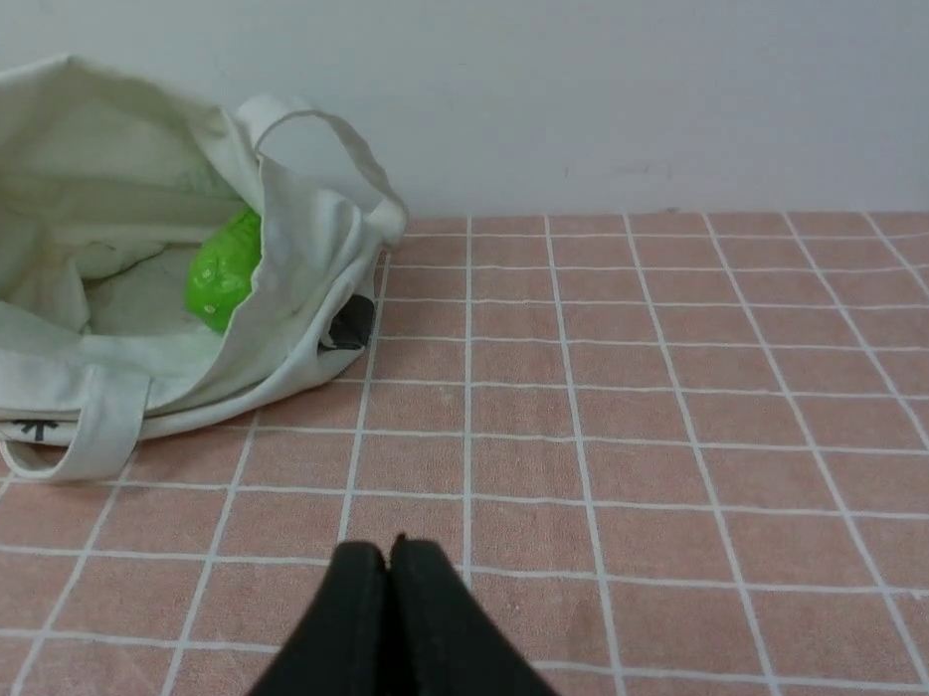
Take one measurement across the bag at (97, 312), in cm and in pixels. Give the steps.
Actual size ≈ 19.2 cm
Endpoints: (57, 58), (122, 468)
Size in pixels = √((122 − 57)² + (468 − 58)²) = 415 px
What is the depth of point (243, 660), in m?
0.309
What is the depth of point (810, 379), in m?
0.433
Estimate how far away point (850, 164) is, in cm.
57.6
